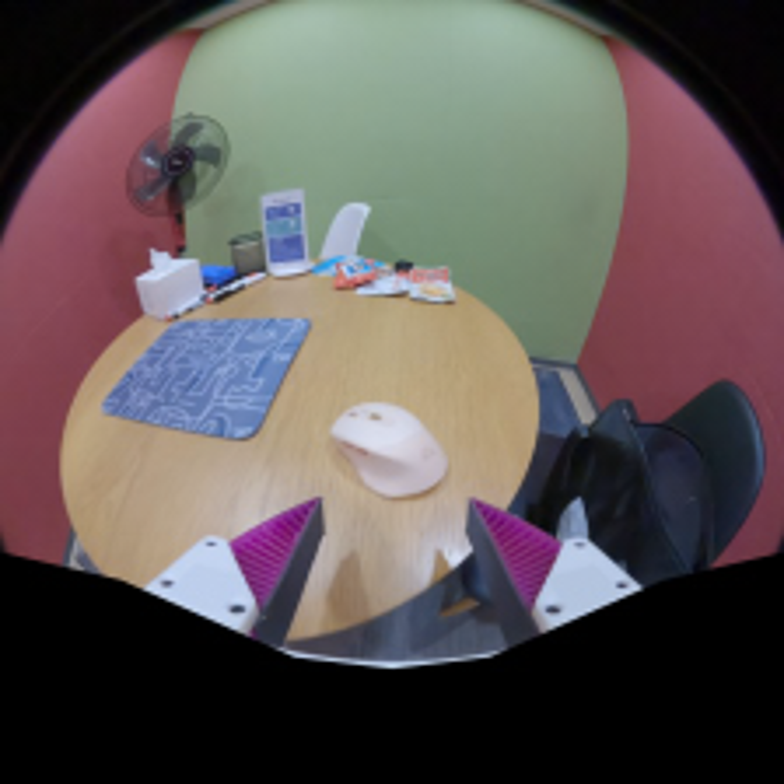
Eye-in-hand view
> Jaw opening for the small white mouse in cm?
7.0 centimeters
> Estimate the actual length of the small white mouse. [cm]
10.0 centimeters
